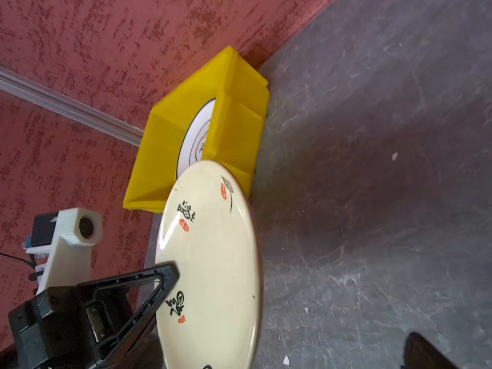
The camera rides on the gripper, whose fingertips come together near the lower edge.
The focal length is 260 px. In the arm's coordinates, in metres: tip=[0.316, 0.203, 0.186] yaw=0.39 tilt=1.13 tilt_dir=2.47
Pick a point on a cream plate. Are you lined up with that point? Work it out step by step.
Cream plate: at (209, 311)
Spot straight below the gripper: (435, 340)
Gap right in the picture ≈ -0.102 m
Gap up in the picture ≈ 0.020 m
Picture right, in the arm's axes = (cos(yaw), sin(yaw)) = (cos(0.39), sin(0.39)) = (0.925, 0.380)
Picture up, in the arm's axes = (-sin(yaw), cos(yaw)) = (-0.380, 0.925)
Move = gap right × picture right + gap up × picture up = -0.102 × (0.925, 0.380) + 0.020 × (-0.380, 0.925) = (-0.102, -0.020) m
Target = tip + move = (0.316, 0.203) + (-0.102, -0.020) = (0.214, 0.183) m
Length of the move = √((-0.102)² + (-0.020)²) = 0.104 m
Lined up (within 0.02 m)? 0.104 ≥ 0.02, so no
